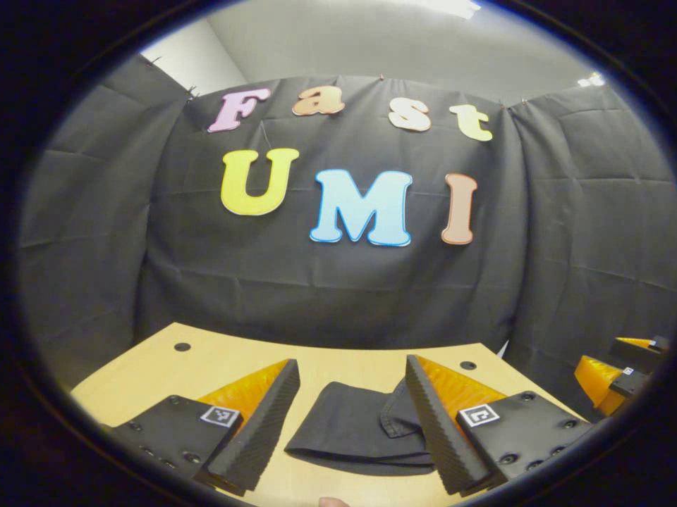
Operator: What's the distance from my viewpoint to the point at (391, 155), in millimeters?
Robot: Around 702 mm.
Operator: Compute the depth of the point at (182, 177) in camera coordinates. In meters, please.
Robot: Somewhere near 0.729 m.
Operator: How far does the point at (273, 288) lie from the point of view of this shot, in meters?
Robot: Roughly 0.724 m.
